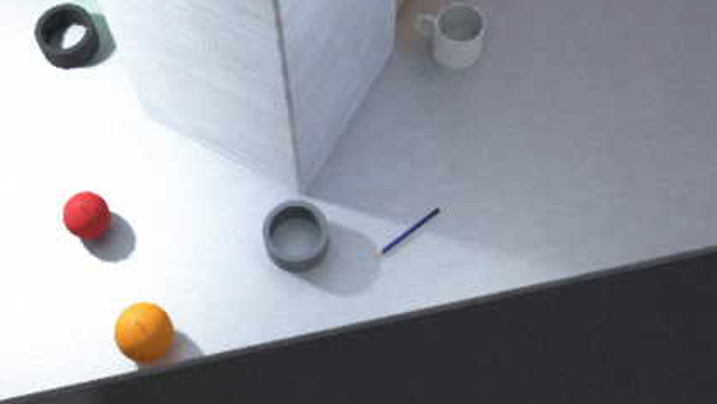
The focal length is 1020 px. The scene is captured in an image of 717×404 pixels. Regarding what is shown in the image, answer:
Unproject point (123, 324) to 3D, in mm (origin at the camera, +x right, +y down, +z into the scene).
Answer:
(-323, 170, 1394)

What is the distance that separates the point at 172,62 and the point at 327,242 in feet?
1.140

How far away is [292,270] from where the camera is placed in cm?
149.1

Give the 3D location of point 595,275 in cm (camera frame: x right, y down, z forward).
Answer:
(33.0, 10.2, 151.5)

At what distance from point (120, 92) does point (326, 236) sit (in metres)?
0.431

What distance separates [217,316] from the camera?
147.5 cm

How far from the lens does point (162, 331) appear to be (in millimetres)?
1399

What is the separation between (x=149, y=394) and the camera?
2.235m

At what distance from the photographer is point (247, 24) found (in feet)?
3.758

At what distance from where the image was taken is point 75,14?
163.6cm

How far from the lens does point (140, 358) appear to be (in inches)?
55.11

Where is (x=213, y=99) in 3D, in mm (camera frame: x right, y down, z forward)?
(-198, -140, 1392)

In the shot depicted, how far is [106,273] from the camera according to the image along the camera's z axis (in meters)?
1.499

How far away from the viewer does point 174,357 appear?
145.1cm
